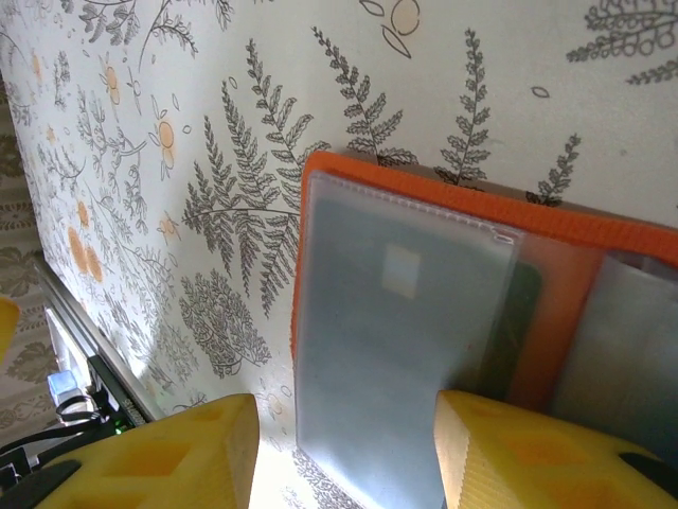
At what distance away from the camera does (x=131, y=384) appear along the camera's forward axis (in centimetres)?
32.0

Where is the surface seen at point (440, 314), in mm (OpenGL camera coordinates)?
(21, -13, -88)

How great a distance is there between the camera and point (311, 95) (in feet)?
0.365

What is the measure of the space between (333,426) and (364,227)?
68mm

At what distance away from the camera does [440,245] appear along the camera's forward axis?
0.084m

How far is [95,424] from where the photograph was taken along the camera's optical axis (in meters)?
0.328

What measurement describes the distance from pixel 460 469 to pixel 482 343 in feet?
0.079

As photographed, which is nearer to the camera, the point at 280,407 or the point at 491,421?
the point at 491,421

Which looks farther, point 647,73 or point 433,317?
point 433,317

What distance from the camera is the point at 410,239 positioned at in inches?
3.48

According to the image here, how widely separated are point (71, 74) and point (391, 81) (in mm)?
236

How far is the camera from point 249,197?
0.144 metres

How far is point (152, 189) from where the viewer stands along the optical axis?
20.1 cm

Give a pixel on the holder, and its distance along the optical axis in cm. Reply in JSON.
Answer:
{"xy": [592, 228], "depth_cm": 6.8}

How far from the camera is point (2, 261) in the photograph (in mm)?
492

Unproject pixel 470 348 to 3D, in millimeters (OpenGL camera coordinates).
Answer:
(27, -20, -86)

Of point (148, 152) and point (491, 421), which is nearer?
point (491, 421)

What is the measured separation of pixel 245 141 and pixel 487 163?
0.278 ft
